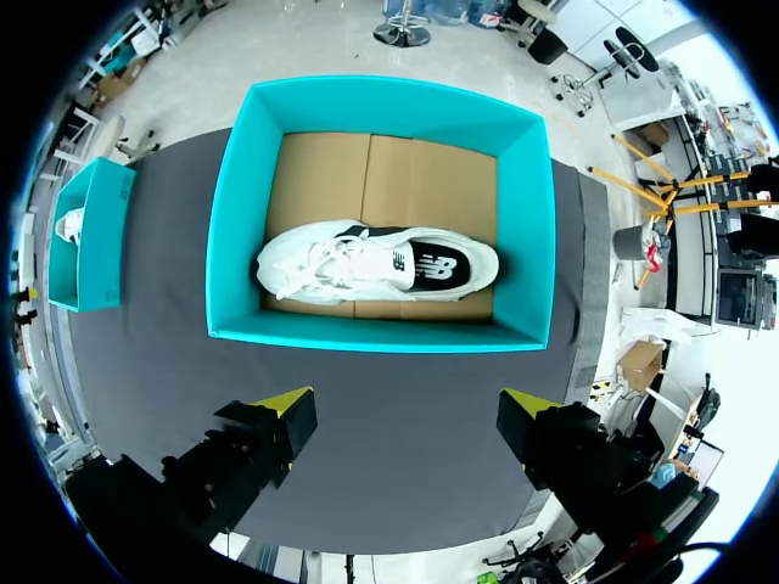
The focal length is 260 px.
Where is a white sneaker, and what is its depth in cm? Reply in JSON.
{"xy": [329, 262], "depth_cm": 26.4}
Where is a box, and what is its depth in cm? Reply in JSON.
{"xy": [402, 108], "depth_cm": 26.3}
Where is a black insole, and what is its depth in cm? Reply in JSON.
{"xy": [442, 267], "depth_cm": 31.8}
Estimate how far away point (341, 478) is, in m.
0.38
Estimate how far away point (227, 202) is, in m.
0.21
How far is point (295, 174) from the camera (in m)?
0.32
